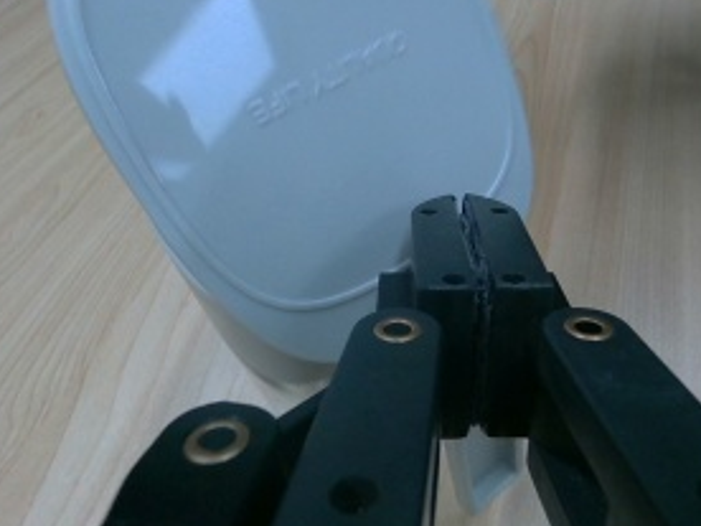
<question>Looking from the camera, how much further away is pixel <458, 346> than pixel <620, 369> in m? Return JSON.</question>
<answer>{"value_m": 0.021}</answer>
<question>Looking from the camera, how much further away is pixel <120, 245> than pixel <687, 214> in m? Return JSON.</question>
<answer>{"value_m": 0.051}</answer>
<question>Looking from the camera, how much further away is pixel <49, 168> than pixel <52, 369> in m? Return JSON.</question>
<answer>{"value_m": 0.094}</answer>
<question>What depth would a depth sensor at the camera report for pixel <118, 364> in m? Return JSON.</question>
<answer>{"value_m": 0.241}</answer>
